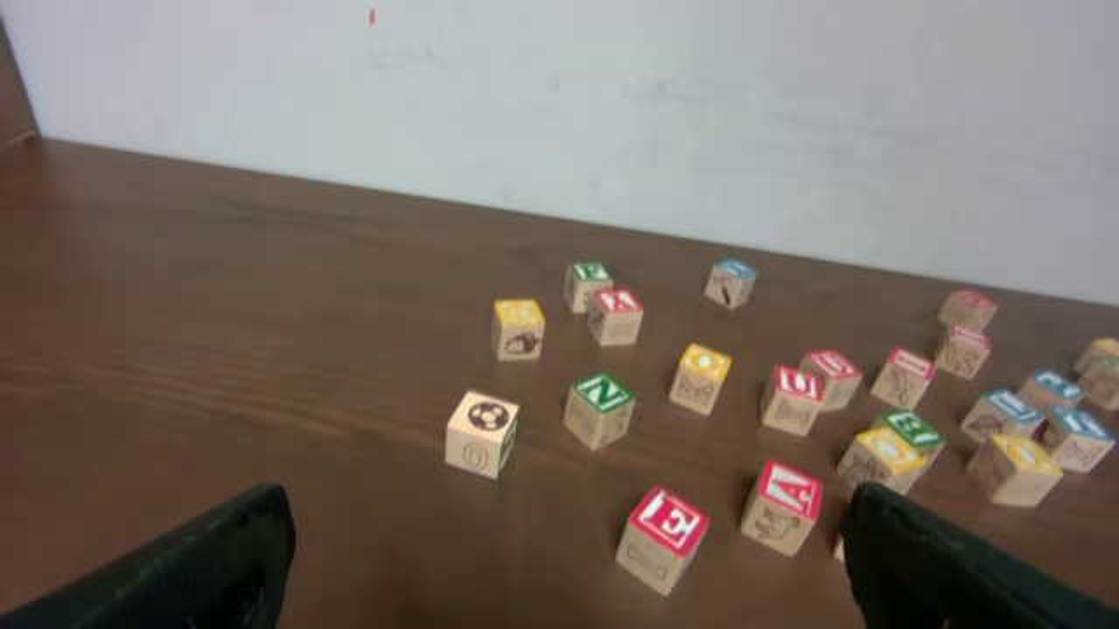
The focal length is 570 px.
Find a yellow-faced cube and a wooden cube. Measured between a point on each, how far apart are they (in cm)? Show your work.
Yellow-faced cube: pixel (1011, 469), depth ≈ 33.5 cm
Wooden cube: pixel (667, 525), depth ≈ 26.1 cm
Offset in the image plane ≈ 21.9 cm
Depth offset = 33.5 - 26.1 = 7.4 cm
Total distance = √(offset in the image plane² + depth offset²) = √(21.9² + 7.4²) = 23.1 cm
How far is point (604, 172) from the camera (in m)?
0.589
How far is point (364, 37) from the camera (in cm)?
53.1
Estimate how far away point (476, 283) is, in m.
0.473
